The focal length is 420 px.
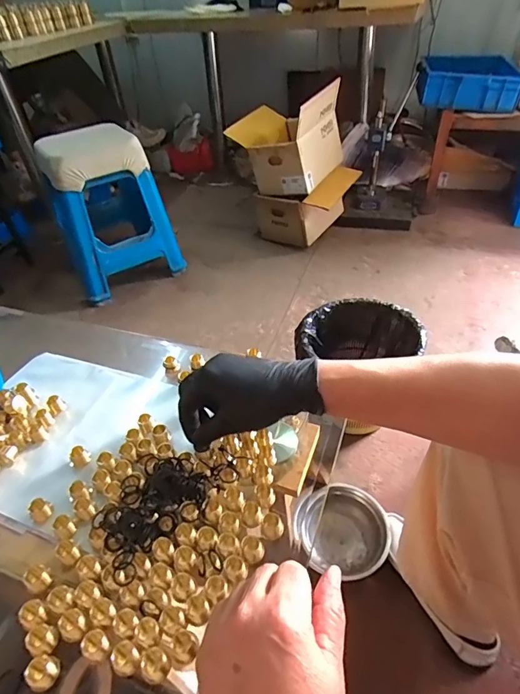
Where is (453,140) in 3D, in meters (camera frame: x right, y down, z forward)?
(0.872, -0.928, 1.910)

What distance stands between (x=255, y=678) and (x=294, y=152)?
154.5 cm

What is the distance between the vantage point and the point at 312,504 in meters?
0.840

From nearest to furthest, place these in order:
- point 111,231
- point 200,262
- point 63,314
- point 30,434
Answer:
point 30,434 → point 63,314 → point 200,262 → point 111,231

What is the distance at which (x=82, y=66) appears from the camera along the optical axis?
210.4 centimetres

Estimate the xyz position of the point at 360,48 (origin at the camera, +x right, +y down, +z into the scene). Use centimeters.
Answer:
(42.3, -126.0, 178.9)

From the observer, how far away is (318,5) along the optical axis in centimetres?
157.1

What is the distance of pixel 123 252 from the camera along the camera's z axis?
1.469m

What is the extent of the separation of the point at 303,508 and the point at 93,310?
3.329 feet

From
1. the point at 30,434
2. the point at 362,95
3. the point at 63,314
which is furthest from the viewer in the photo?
the point at 362,95

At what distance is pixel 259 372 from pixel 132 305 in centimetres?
118.0

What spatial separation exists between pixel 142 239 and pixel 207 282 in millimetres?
273

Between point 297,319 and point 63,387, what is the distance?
0.961 metres

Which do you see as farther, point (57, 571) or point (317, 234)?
point (317, 234)

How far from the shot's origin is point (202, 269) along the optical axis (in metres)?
1.644

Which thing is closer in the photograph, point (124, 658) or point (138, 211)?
point (124, 658)

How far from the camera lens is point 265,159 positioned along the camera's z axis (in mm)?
1572

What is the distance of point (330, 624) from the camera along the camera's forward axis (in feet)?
0.876

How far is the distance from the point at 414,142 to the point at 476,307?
1082mm

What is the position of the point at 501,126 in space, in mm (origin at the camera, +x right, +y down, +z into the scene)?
(929, -847, 1630)

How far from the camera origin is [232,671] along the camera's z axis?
0.236 m

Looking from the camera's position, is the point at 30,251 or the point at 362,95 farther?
the point at 362,95

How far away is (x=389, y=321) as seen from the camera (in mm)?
1020
